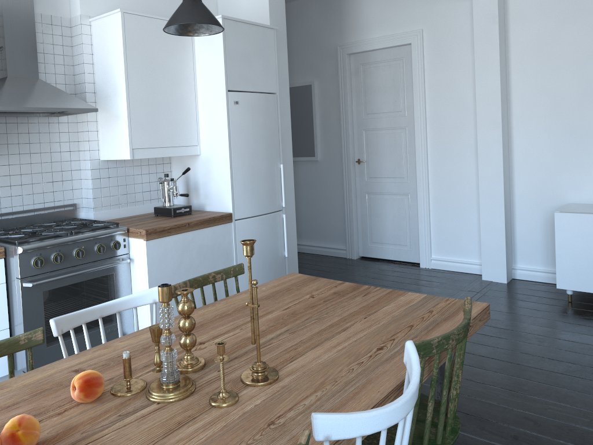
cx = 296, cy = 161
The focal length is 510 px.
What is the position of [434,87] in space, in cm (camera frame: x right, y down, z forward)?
(140, -76, 519)

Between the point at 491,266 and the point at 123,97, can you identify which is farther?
the point at 491,266

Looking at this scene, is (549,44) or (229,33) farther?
(549,44)

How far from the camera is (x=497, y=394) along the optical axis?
2727 millimetres

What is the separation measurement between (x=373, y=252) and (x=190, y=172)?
102 inches

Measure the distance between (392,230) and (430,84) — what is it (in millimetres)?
1638

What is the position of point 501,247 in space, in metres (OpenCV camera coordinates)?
(1.88, 0.79, 4.68)

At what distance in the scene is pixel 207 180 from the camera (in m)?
4.05

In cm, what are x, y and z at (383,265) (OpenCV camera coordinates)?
(95, 113, 553)

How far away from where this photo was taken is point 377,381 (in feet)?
4.73

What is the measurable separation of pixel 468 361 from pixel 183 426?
2357mm

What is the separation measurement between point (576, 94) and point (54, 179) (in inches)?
169

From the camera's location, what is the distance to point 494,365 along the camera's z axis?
3.06 metres

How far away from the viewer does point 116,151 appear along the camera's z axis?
3.67 meters

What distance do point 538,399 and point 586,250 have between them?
1703 millimetres

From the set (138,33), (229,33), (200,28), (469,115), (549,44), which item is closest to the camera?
(200,28)

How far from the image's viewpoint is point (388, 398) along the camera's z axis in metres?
1.37

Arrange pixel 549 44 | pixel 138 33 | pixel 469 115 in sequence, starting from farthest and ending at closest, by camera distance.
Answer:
pixel 469 115 > pixel 549 44 > pixel 138 33

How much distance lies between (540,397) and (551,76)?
2.88 meters

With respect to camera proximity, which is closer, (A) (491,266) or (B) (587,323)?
(B) (587,323)

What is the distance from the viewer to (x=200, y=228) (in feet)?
12.0

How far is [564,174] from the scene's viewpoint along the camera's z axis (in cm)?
450

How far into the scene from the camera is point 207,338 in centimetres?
184
